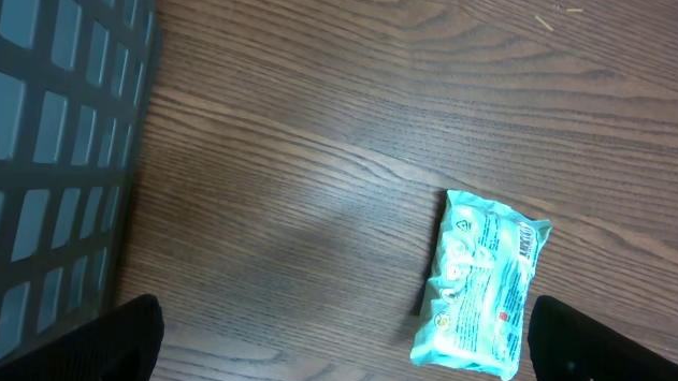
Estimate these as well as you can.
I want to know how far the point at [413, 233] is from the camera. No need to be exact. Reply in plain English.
The image puts the point at [413, 233] at a depth of 11 in.
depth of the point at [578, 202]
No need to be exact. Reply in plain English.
The point at [578, 202] has a depth from the camera of 11 in.
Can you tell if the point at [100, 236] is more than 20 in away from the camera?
nope
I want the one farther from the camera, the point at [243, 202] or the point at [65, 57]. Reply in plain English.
Comparing how far the point at [243, 202] and the point at [65, 57] are from the camera, the farther is the point at [243, 202].
